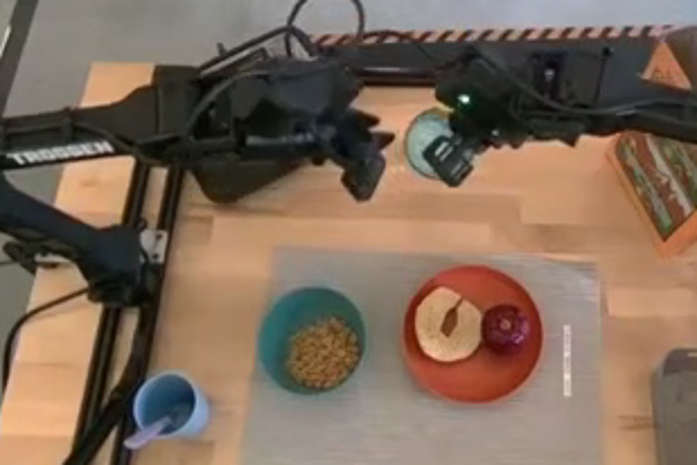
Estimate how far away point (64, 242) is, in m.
0.83
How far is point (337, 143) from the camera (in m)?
0.77
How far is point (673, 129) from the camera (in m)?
0.68
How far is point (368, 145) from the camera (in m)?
0.74
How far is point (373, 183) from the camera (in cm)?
74.3
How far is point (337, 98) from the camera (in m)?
0.73
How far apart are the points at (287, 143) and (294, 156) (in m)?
0.03
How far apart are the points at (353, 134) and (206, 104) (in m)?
0.15
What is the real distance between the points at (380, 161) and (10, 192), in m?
0.40
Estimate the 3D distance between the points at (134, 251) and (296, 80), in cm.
42.6
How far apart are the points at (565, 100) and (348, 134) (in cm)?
23.4
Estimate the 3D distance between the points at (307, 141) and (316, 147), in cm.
1.6
